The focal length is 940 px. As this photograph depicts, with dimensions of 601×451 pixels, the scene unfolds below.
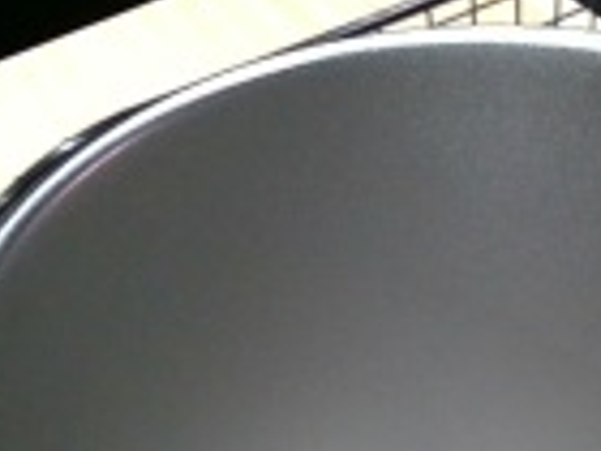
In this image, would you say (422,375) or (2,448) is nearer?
(2,448)

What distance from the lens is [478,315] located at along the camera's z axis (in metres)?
0.101

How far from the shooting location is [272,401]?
10.0cm

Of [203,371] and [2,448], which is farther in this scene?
[203,371]

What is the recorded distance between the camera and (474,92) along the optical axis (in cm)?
9.0

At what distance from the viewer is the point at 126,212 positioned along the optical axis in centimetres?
8.2

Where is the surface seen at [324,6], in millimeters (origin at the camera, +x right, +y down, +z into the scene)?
(14, -122, 532)

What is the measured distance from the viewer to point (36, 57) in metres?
0.543

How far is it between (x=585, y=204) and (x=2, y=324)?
0.056 meters

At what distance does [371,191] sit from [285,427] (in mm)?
28

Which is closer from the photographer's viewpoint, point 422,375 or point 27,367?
point 27,367

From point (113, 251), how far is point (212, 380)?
1.9 centimetres

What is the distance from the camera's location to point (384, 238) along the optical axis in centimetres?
9.7

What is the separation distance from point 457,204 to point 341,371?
0.023m

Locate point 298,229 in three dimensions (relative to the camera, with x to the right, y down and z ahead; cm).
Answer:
(0.0, 0.1, 9.5)

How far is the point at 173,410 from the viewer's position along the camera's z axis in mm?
91

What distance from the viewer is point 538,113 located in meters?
0.089

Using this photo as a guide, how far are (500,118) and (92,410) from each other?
47mm

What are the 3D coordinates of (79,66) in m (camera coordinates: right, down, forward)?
(-0.120, -0.086, 0.529)

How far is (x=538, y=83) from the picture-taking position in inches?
3.46
